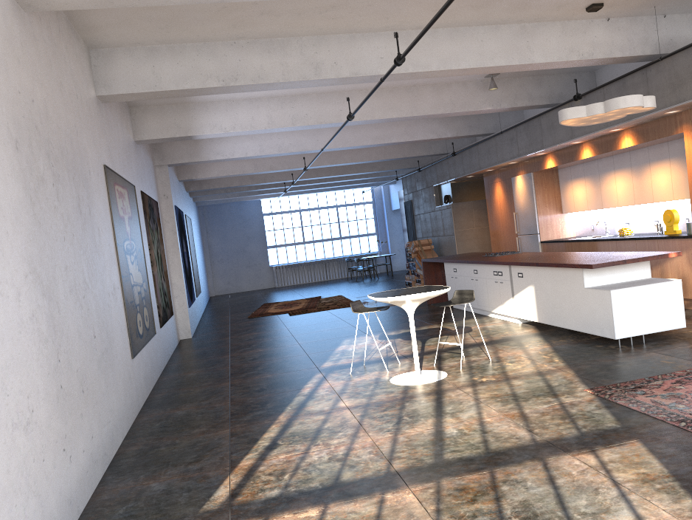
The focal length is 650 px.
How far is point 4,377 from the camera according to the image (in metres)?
3.36

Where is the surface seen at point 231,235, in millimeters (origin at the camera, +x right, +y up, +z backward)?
(-4544, 947, -26138)

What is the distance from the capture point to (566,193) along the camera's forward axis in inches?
509

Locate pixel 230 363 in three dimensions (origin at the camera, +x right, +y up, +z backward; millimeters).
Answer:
(-1671, -1505, -9519)

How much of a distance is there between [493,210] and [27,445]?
1295cm

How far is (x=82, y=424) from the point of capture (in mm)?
4747

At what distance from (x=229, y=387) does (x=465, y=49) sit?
499cm

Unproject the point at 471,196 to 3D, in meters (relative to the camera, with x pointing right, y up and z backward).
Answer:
(3.26, 1.64, -16.88)

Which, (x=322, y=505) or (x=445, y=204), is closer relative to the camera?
(x=322, y=505)

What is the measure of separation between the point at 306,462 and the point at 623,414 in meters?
2.42

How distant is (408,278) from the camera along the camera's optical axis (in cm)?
1880

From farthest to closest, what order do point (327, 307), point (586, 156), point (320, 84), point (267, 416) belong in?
point (327, 307) → point (586, 156) → point (320, 84) → point (267, 416)

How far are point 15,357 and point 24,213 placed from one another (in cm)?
98

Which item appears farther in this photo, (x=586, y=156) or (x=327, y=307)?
(x=327, y=307)

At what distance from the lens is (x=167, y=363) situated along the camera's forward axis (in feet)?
34.0

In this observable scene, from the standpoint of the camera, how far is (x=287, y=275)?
2636 cm

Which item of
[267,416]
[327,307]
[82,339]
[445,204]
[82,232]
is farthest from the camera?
[445,204]

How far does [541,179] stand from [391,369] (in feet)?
23.1

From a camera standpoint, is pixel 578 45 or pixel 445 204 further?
pixel 445 204

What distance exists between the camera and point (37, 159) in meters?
4.54

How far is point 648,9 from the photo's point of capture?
8.13m

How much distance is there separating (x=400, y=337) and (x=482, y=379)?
3.30 m

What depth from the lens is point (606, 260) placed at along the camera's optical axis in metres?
7.49
